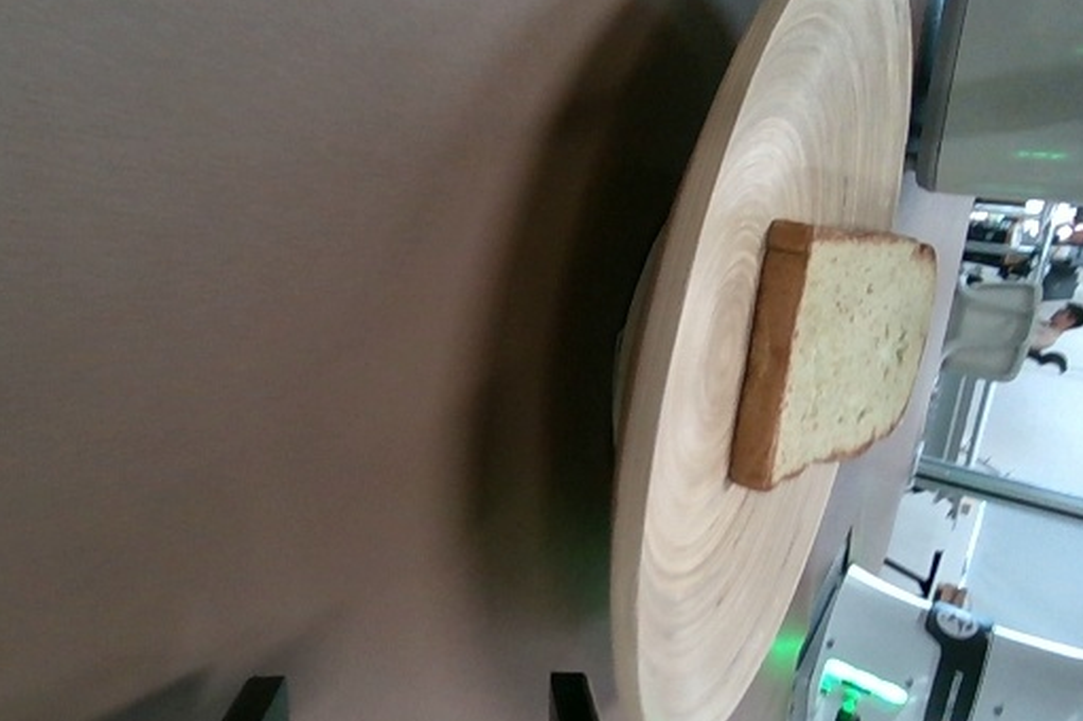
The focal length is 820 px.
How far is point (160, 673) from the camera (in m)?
0.143
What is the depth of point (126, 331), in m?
0.123
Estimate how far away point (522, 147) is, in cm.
19.8
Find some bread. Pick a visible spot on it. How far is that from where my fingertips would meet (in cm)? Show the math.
Where the fingertips would meet: pixel (421, 716), depth ≈ 16.4 cm
Bread: pixel (844, 295), depth ≈ 31.6 cm
Forward = object depth - fingertip depth = 31.6 - 16.4 = 15.2 cm
Right of the fingertips ≈ 15.4 cm
Down from the fingertips ≈ -10.5 cm
Total distance = √(forward² + right² + down²) = √(15.2² + 15.4² + (-10.5)²) = 24.1 cm
